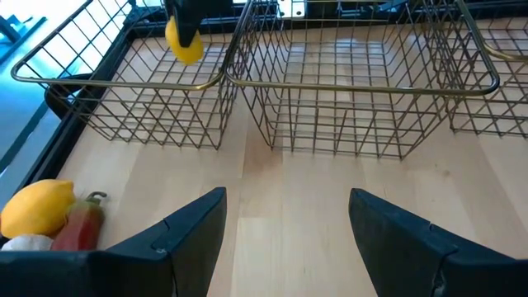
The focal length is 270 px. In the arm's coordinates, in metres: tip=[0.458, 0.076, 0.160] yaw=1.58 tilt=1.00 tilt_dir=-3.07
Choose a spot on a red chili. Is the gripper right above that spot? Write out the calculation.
Red chili: pixel (77, 238)
Going straight down, the gripper lands at: (297, 282)
Offset right in the picture ≈ -0.207 m
Offset up in the picture ≈ 0.037 m
Picture right, in the arm's axes = (cos(yaw), sin(yaw)) = (cos(1.58), sin(1.58)) = (-0.009, 1.000)
Picture up, in the arm's axes = (-sin(yaw), cos(yaw)) = (-1.000, -0.009)
Move = offset right × picture right + offset up × picture up = -0.207 × (-0.009, 1.000) + 0.037 × (-1.000, -0.009) = (-0.035, -0.207) m
New position = tip + move = (0.458, 0.076) + (-0.035, -0.207) = (0.423, -0.131) m
Length of the move = √((-0.035)² + (-0.207)²) = 0.210 m
Lined up (within 0.02 m)? 0.210 ≥ 0.02, so no
